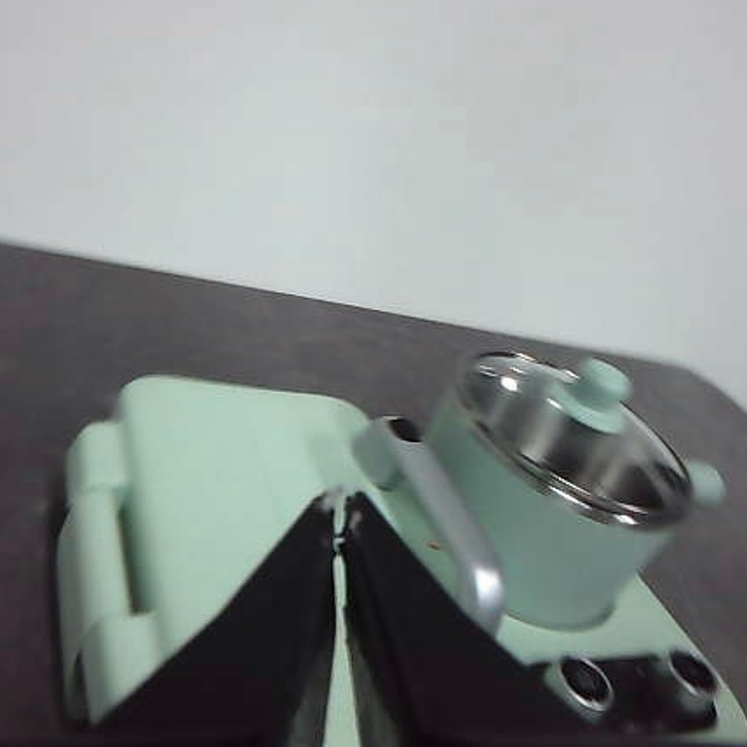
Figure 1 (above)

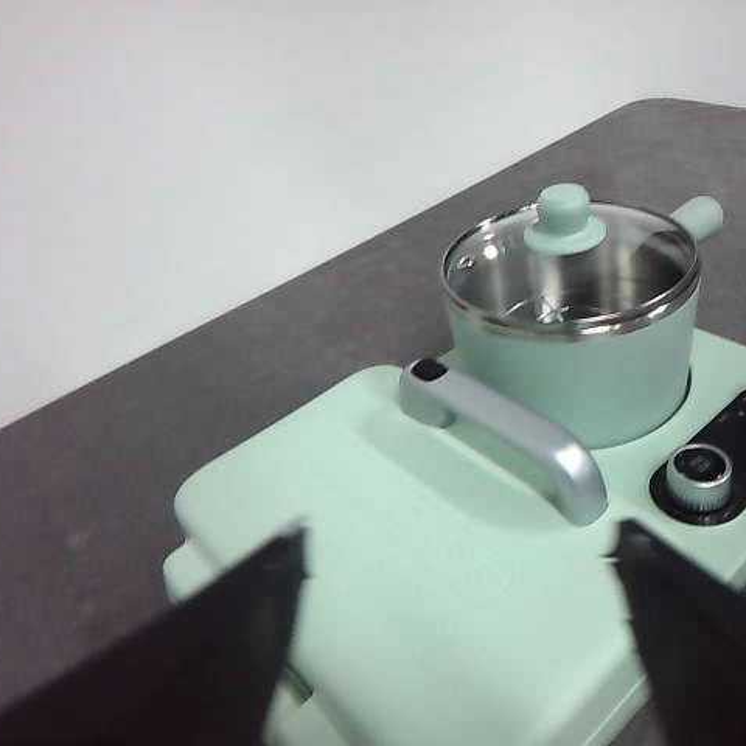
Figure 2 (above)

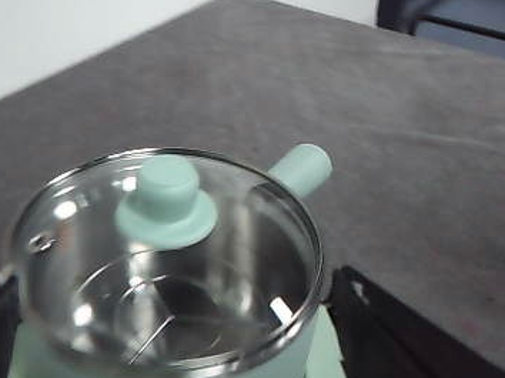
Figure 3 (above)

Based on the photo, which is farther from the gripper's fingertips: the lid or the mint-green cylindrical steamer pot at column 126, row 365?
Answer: lid
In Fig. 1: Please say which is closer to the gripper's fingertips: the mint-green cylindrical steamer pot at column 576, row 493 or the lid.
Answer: mint-green cylindrical steamer pot
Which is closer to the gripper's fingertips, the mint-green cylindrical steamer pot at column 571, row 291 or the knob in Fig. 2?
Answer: knob
